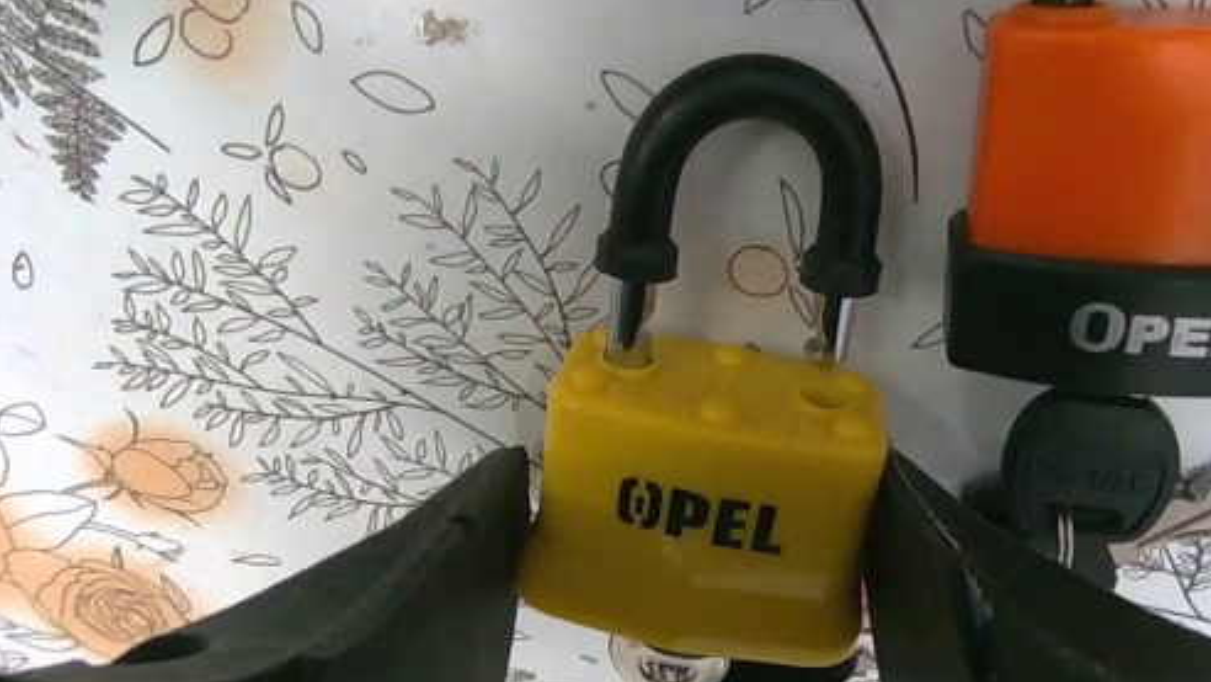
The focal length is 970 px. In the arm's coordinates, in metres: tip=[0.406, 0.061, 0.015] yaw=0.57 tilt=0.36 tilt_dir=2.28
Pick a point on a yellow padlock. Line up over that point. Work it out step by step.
Yellow padlock: at (702, 513)
Going straight down, the gripper lands at: (693, 467)
Gap right in the image ≈ 0.003 m
Gap up in the image ≈ 0.010 m, after correcting for the viewing angle (in raw pixels, the point is below the landing spot)
Image right, in the arm's axes = (cos(yaw), sin(yaw)) = (cos(0.57), sin(0.57)) = (0.842, 0.540)
Image up, in the arm's axes = (-sin(yaw), cos(yaw)) = (-0.540, 0.842)
Move = gap right * image right + gap up * image up = 0.003 * (0.842, 0.540) + 0.010 * (-0.540, 0.842) = (-0.003, 0.010) m
Goal = tip + move = (0.406, 0.061) + (-0.003, 0.010) = (0.403, 0.071) m
Distance to move = sqrt((-0.003)^2 + 0.010^2) = 0.010 m
Lined up already (within 0.02 m)? 0.010 < 0.02, so yes
